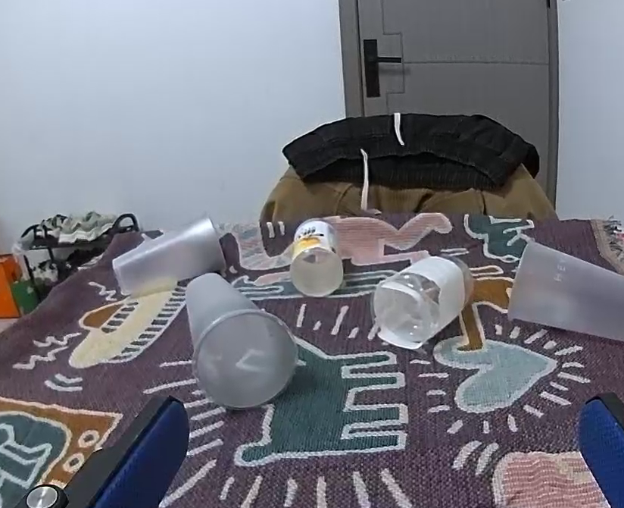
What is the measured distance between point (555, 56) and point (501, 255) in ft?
4.876

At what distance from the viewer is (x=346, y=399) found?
14.58 inches

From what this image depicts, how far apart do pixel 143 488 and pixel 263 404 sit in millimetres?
300

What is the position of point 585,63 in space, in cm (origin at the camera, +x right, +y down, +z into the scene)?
(95.2, -69.8, 135.9)

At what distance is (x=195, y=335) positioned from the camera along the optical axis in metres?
0.379

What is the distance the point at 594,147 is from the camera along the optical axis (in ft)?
4.532

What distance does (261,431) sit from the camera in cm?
34.5

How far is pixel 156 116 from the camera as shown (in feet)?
6.374

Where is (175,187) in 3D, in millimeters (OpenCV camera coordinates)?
(-627, -299, 2051)

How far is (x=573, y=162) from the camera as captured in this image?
1.591m

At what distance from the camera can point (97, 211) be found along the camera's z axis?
2.147 metres

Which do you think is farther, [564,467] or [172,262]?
[172,262]

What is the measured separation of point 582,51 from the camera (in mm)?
1356

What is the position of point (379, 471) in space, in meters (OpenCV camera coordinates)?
(0.043, 0.148, 0.291)

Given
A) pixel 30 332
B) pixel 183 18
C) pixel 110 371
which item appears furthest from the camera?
pixel 183 18

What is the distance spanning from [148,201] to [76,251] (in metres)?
0.432

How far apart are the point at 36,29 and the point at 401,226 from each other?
2.210 metres

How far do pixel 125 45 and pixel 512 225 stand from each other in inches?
74.25

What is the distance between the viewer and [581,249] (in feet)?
1.880

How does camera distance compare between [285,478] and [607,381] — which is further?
[607,381]

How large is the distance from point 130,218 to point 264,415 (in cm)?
191.7

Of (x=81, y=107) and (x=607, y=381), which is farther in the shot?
(x=81, y=107)

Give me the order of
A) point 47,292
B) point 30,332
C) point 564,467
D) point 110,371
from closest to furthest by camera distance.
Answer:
point 564,467 → point 110,371 → point 30,332 → point 47,292
